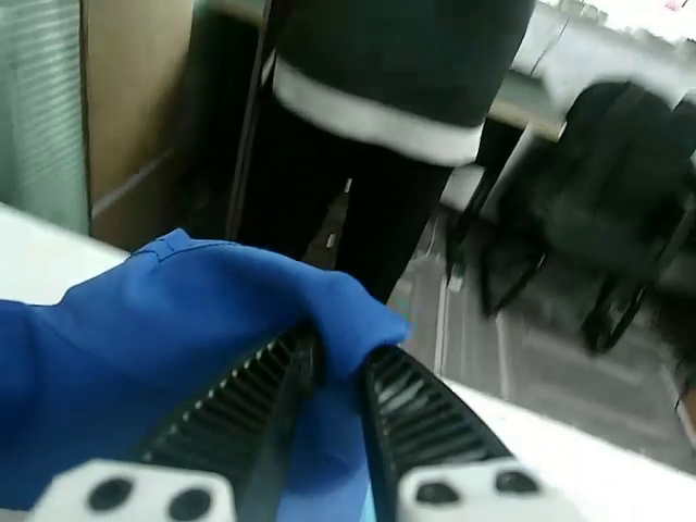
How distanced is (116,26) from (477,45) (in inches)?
40.85

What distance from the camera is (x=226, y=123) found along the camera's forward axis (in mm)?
2071

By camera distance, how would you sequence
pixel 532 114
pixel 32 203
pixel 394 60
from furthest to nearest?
pixel 532 114 → pixel 32 203 → pixel 394 60

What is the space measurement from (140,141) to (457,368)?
125.3cm

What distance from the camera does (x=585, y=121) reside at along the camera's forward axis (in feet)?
6.075

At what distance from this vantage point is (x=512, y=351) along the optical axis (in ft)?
5.838

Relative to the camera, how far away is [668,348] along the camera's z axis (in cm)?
211.0

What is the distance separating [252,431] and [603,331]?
2150 millimetres

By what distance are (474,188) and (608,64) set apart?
0.710m

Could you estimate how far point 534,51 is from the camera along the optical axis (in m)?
1.966

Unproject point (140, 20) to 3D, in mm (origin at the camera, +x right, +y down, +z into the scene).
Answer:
(-600, -664, 1353)

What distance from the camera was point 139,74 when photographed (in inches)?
56.25

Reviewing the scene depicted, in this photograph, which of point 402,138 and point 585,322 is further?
point 585,322

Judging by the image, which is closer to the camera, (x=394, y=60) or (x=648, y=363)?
(x=394, y=60)

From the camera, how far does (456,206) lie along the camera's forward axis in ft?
7.743

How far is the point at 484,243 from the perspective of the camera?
89.93 inches

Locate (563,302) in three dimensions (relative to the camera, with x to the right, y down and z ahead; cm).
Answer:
(87.9, 17.8, 211.1)
